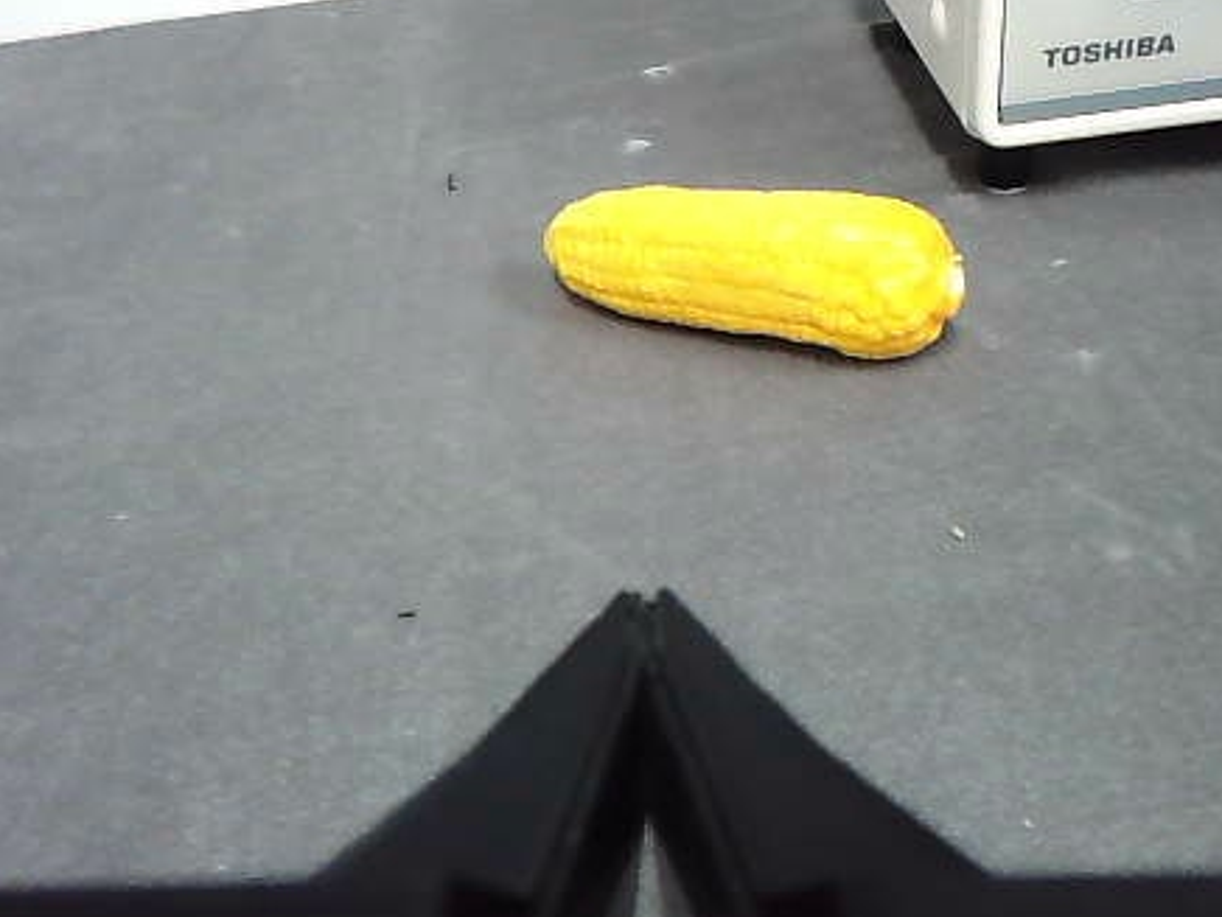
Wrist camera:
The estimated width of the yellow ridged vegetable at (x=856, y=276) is 4.2 centimetres.
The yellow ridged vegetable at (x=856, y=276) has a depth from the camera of 35.0 centimetres.
